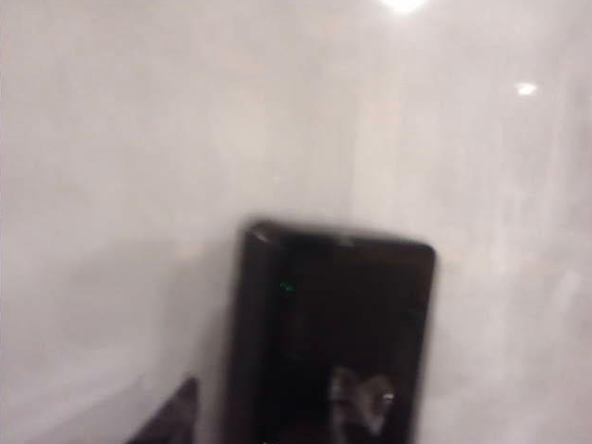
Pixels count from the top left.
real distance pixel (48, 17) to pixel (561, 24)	7 in
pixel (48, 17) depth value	4 in
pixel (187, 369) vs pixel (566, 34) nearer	pixel (187, 369)
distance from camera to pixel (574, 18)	6 in
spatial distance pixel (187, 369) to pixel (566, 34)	7 in
